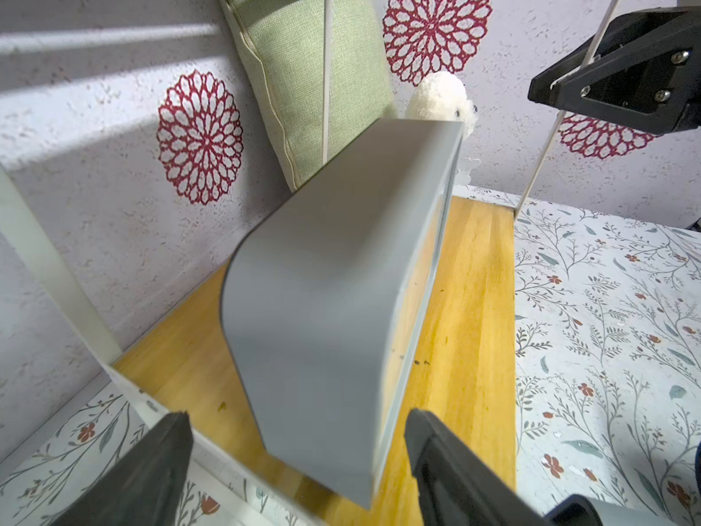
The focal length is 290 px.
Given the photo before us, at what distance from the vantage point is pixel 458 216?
29.1cm

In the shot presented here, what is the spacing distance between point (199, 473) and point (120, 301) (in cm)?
21.4

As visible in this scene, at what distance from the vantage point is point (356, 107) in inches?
17.24

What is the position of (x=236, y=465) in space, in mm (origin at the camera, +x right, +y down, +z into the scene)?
(-51, 84, 124)

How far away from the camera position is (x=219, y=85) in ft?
1.230

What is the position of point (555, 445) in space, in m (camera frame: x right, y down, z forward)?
(0.189, 0.161, 0.312)

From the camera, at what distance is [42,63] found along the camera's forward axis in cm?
20.5

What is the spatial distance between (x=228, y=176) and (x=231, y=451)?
39.9 cm

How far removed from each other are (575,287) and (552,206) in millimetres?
244

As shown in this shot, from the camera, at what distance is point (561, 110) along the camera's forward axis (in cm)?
25.6

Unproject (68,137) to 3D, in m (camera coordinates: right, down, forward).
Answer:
(-0.263, -0.110, 0.235)

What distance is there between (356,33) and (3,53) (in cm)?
37.3

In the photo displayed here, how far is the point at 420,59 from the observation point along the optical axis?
0.675 metres

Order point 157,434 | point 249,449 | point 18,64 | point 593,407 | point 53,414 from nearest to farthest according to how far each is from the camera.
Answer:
point 157,434
point 249,449
point 18,64
point 53,414
point 593,407

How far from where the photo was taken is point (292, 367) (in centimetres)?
7.2

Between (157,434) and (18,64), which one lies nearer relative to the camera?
(157,434)

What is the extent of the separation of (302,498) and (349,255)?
4.05 inches

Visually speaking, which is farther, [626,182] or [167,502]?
[626,182]

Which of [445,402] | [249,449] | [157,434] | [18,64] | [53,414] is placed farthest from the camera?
[53,414]

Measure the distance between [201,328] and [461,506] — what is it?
156 mm

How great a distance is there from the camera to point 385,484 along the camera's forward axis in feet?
0.418

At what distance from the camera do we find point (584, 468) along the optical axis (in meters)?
0.303

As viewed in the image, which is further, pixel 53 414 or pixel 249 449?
pixel 53 414
